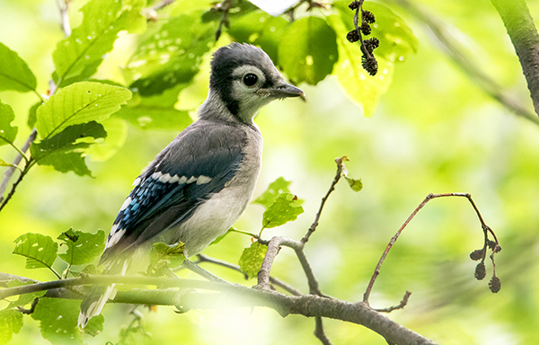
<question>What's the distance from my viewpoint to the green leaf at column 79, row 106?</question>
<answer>0.428 metres.</answer>
